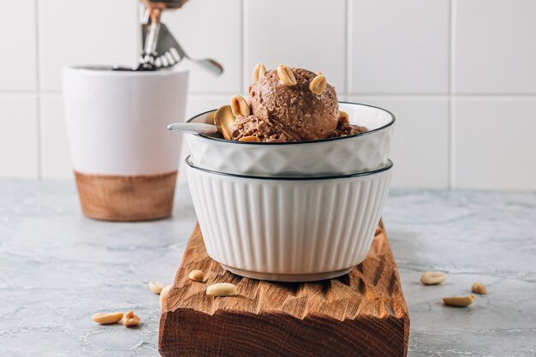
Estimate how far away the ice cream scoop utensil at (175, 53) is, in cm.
96.2
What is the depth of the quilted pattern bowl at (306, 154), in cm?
68.0
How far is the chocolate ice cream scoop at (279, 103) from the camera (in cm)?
70.1
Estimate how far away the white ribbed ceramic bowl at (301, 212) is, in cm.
69.6
